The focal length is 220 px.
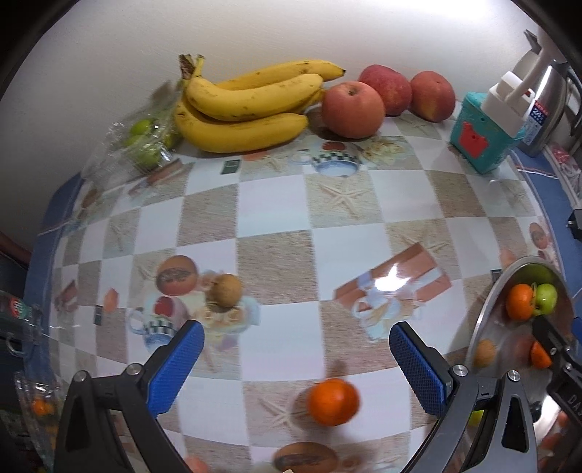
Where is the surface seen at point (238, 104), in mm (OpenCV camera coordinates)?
(-60, -160, 191)

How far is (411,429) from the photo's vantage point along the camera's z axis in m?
0.12

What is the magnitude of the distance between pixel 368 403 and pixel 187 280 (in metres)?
0.19

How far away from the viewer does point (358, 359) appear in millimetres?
153

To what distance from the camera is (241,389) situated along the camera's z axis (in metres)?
0.15

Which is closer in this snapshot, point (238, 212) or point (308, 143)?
point (238, 212)

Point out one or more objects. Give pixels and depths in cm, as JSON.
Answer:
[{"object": "orange", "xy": [333, 401], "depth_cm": 11.7}, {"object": "small brown fruit", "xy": [226, 291], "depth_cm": 15.9}]

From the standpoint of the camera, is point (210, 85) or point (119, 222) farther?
point (119, 222)

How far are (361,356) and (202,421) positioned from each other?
14.7 cm

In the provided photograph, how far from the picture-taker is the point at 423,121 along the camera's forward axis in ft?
0.79

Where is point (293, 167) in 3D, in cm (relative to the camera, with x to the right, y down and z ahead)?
(-0.1, -9.1, 21.9)

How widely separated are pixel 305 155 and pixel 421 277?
0.555 feet

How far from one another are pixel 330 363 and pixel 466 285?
5.52 inches

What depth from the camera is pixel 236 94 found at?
18.8cm

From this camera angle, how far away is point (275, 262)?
0.611 feet

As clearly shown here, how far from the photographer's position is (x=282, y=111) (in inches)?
8.30

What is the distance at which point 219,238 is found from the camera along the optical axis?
0.655 feet

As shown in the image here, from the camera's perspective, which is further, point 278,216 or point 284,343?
point 278,216
